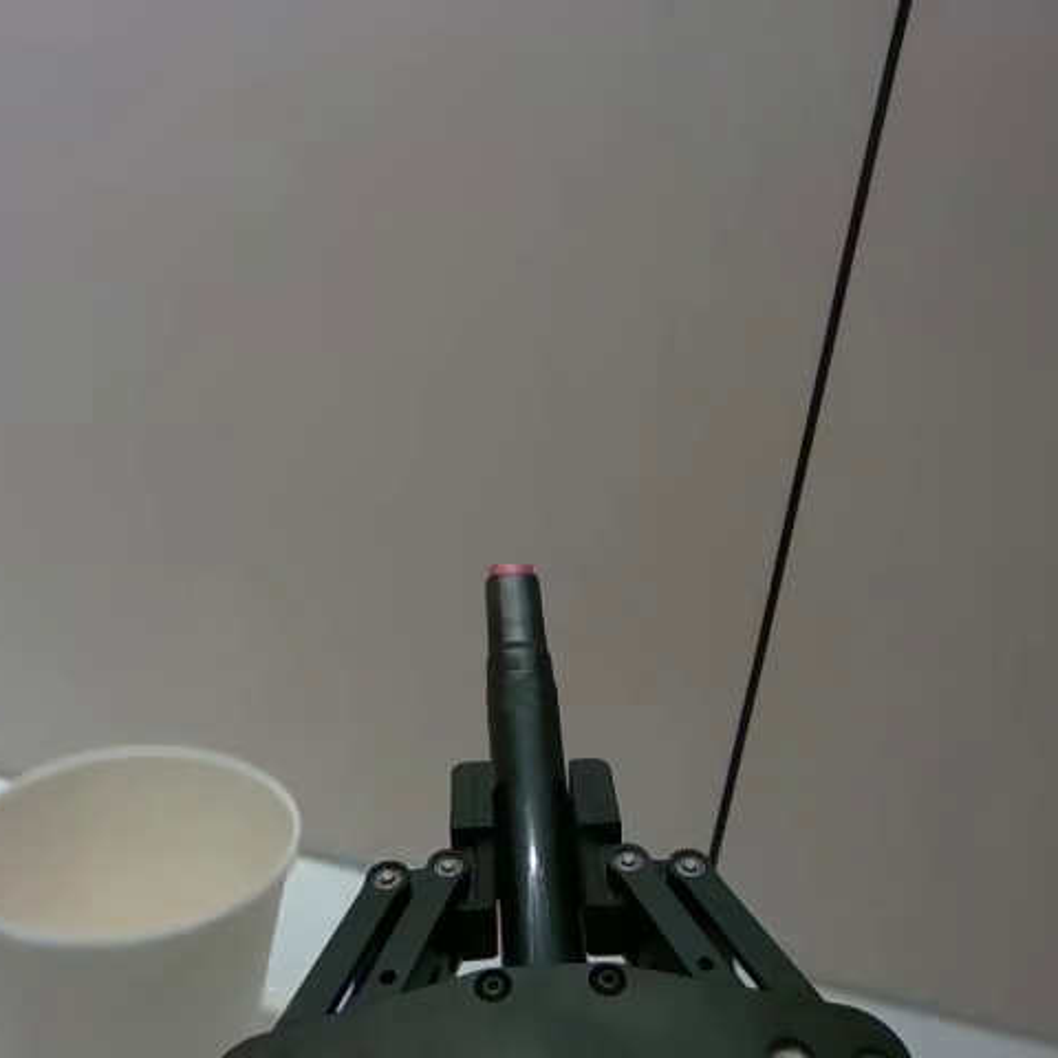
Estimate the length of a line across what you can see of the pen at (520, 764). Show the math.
Real span ≈ 1.2 cm
Endpoints: (494, 766), (562, 762)
Span in pixels = √((562 − 494)² + (766 − 762)²) = 68 px
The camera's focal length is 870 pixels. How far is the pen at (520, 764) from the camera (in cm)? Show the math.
Depth = focal length × real span ÷ span in pixels = 870 × 1.2 ÷ 68 = 15.4 cm
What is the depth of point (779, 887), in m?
0.383
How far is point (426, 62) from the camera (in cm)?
32.0
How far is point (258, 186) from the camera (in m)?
0.346
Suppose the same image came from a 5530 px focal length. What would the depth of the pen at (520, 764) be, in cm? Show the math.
Depth = focal length × real span ÷ span in pixels = 5530 × 1.2 ÷ 68 = 97.6 cm
